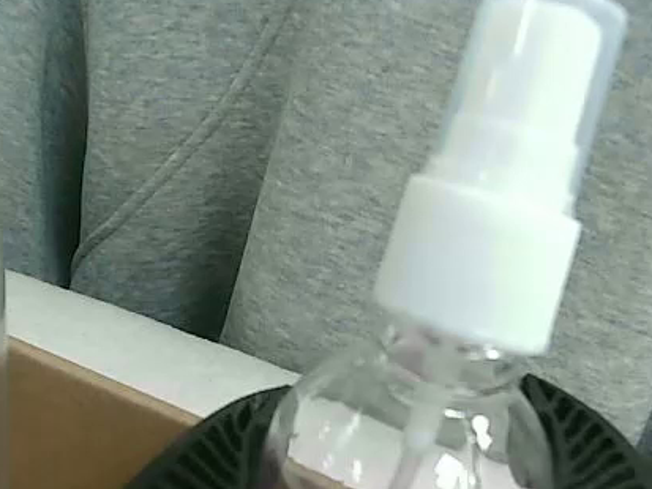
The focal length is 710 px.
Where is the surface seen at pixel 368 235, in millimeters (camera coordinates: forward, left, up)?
(256, -15, 3)

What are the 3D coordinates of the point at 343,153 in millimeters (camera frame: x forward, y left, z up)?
(255, -6, 32)

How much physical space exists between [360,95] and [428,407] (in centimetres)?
16.9

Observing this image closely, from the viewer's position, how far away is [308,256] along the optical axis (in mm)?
261

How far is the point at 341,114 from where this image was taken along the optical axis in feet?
0.832

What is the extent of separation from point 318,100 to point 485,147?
0.169 metres

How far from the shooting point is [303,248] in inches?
10.29

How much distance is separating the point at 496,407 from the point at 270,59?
7.45 inches

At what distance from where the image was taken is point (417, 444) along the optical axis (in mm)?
99

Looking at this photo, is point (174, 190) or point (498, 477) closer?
point (498, 477)

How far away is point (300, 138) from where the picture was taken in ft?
0.843

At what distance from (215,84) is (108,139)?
0.054m

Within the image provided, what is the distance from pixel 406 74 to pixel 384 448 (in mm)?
172

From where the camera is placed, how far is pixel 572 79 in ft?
0.292

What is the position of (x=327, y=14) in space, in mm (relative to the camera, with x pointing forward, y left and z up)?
(250, -1, 79)

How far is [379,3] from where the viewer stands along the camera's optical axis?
9.67 inches

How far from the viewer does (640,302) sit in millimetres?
238

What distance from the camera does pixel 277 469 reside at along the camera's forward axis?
4.05 inches

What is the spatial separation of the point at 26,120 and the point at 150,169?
6.1 centimetres

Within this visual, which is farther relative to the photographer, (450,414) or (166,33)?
(166,33)
